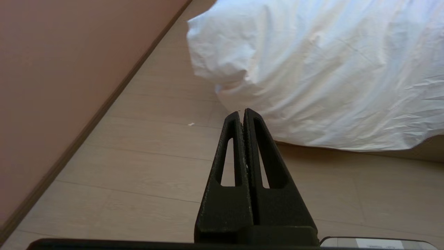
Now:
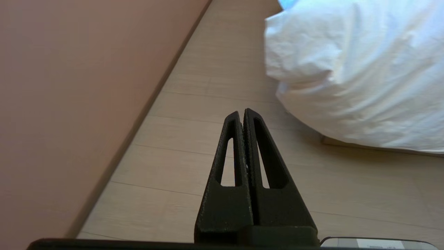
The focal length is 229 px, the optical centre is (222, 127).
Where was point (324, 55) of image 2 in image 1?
[240, 55]
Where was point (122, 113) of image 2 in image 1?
[71, 113]
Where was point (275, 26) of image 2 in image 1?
[195, 28]
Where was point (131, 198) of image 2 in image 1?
[73, 196]
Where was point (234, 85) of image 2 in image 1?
[194, 86]
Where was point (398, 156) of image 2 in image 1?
[343, 155]
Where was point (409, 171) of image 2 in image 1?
[350, 170]
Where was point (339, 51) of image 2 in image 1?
[253, 51]
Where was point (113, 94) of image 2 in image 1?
[57, 95]
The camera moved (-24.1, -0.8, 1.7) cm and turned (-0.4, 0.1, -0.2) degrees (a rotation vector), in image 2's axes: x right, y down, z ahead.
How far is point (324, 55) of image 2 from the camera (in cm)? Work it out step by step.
Same point in image 1: (240, 55)
Lens distortion: small
With the camera's turn undone = (240, 55) rotated by (0.4, -0.1, 0.2) degrees = (240, 53)
Disparity in x = 240 - 324 = -84 px
Pixels from centre = 240 - 222 = 18 px
Depth = (focal length · move right - pixels from centre · move ahead) / disparity = (229 · (-24.1) - 18 · 1.7) / (-84) = (-5518.9 - 30.6) / (-84) = -5549.5 / (-84) = 66.1 cm
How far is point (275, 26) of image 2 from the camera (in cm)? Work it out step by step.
Same point in image 1: (195, 28)
Lens distortion: small
With the camera's turn undone = (195, 28) rotated by (0.4, -0.1, 0.2) degrees = (195, 26)
Disparity in x = 195 - 275 = -80 px
Pixels from centre = 195 - 222 = -27 px
Depth = (focal length · move right - pixels from centre · move ahead) / disparity = (229 · (-24.1) - (-27) · 1.7) / (-80) = (-5518.9 - (-45.9)) / (-80) = -5473 / (-80) = 68.4 cm
